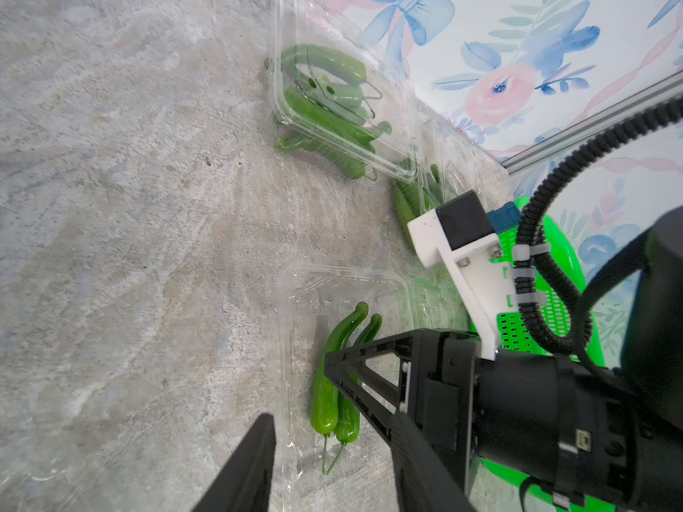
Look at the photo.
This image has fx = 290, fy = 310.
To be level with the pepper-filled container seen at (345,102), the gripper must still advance 10.3 inches.
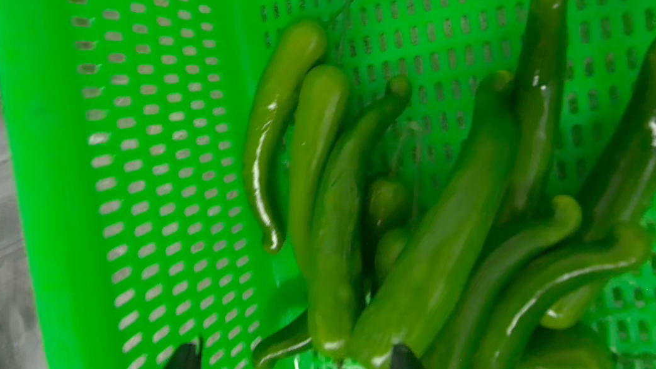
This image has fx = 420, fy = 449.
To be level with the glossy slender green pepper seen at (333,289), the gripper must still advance 1.8 inches.
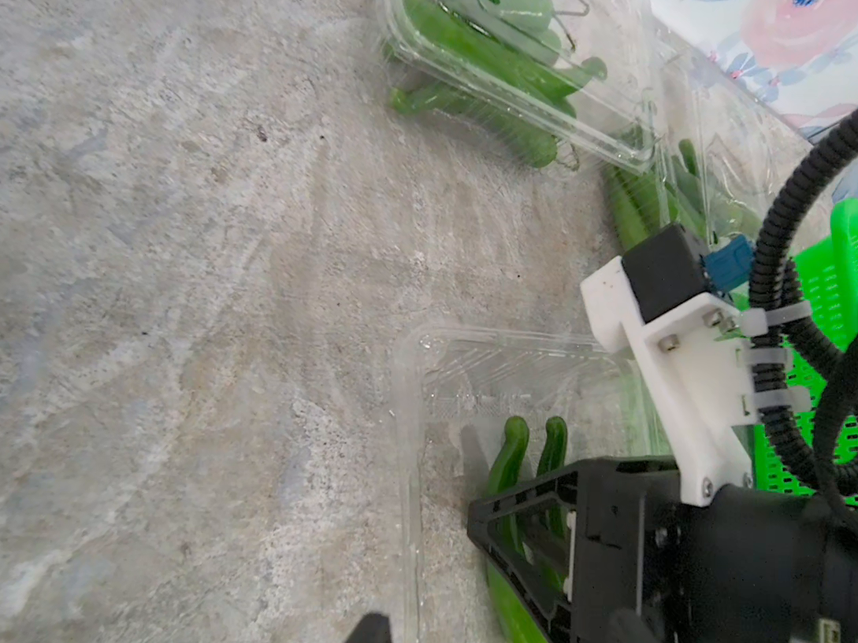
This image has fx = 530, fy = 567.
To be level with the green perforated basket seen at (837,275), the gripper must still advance 11.1 inches.
